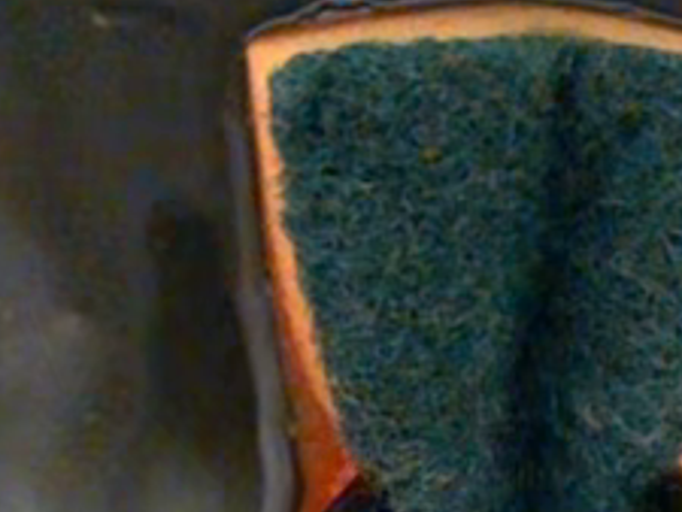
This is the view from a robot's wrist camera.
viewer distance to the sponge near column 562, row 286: 9 cm
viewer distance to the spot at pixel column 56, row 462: 11 cm
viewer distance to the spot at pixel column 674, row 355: 8 cm
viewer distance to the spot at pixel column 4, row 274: 11 cm
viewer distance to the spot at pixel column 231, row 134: 10 cm
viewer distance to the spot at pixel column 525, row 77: 8 cm
